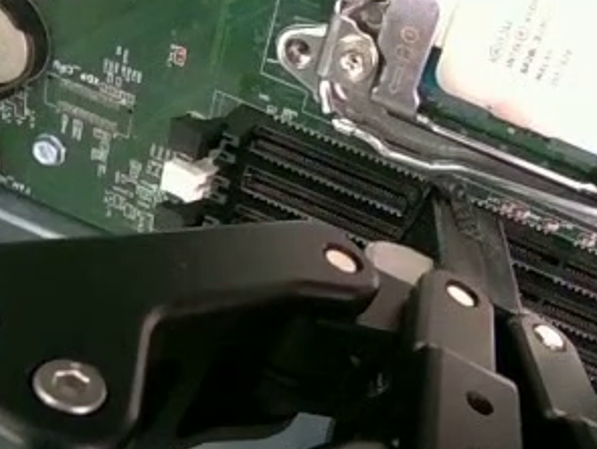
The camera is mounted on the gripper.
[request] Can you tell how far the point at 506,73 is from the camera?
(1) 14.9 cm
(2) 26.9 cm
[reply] (1) 14.9 cm
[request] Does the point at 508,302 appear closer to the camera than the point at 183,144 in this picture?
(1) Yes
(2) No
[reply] (1) Yes
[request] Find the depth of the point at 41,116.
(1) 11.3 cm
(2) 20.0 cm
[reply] (2) 20.0 cm
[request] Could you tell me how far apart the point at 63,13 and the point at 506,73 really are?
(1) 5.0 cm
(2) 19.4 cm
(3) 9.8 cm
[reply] (3) 9.8 cm
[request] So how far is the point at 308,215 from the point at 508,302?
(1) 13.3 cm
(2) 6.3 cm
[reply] (2) 6.3 cm
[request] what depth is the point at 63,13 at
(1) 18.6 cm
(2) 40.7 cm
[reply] (1) 18.6 cm
